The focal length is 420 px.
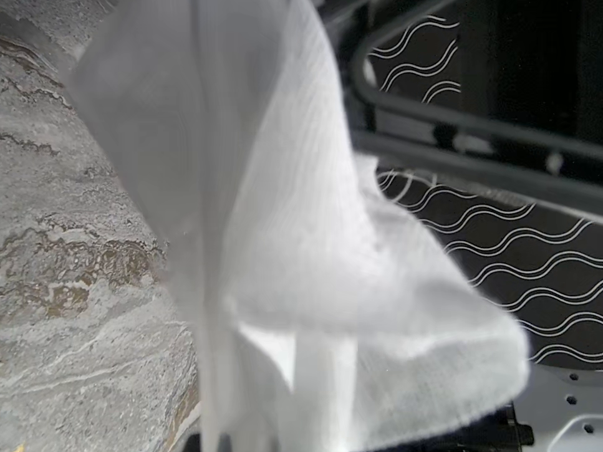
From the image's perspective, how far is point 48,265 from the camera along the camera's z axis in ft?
0.633

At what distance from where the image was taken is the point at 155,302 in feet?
0.813

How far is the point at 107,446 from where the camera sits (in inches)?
7.88

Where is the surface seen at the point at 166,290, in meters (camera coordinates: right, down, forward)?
(-0.088, 0.039, 0.258)

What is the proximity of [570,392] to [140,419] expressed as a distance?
0.987ft

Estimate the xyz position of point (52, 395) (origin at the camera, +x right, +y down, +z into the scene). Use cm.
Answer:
(-11.7, 7.4, 18.1)

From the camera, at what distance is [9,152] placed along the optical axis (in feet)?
0.616

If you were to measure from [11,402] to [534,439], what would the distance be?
0.342 m

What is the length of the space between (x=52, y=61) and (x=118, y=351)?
0.157 m

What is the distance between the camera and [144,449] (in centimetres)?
21.8

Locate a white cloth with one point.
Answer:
[307, 260]

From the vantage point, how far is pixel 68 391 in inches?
7.41

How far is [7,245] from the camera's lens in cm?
17.8

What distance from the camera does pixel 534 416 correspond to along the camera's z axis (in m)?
0.333
